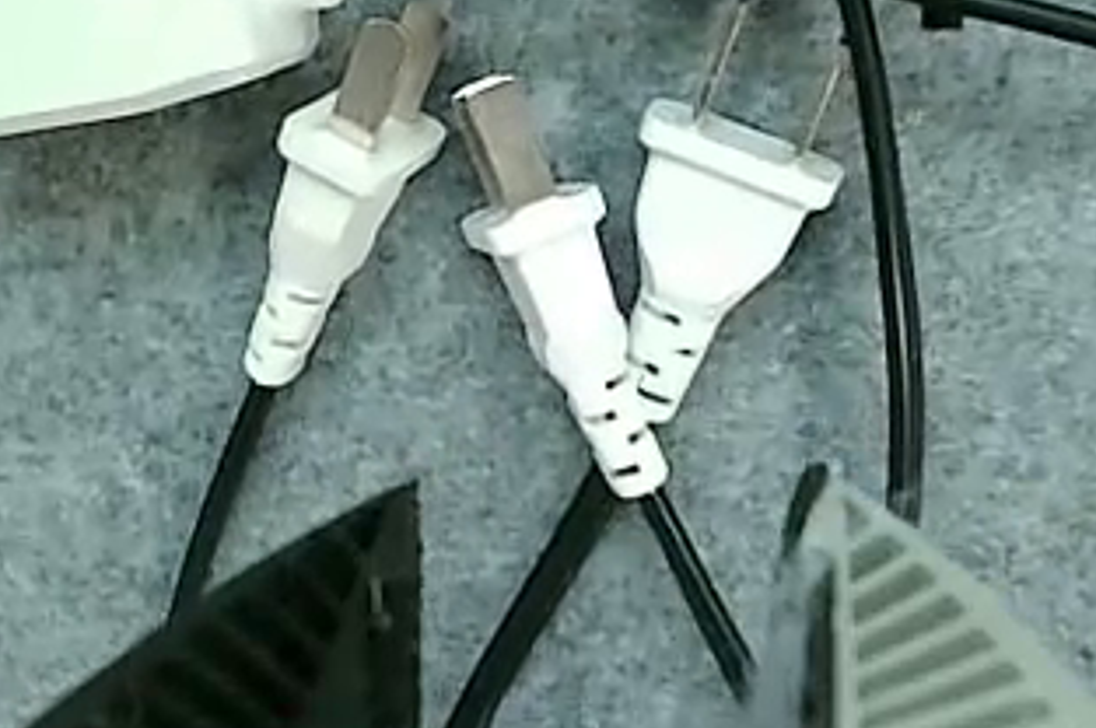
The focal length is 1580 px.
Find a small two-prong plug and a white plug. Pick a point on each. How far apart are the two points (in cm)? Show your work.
Small two-prong plug: pixel (730, 190), depth ≈ 18.1 cm
White plug: pixel (117, 22), depth ≈ 17.2 cm
Difference in the image plane ≈ 7.0 cm
Depth difference = 18.1 - 17.2 = 0.9 cm
Straight-line distance = √(difference in the image plane² + depth difference²) = √(7.0² + 0.9²) = 7.1 cm
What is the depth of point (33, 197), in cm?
21.3
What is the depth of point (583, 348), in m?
0.18
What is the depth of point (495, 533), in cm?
21.3
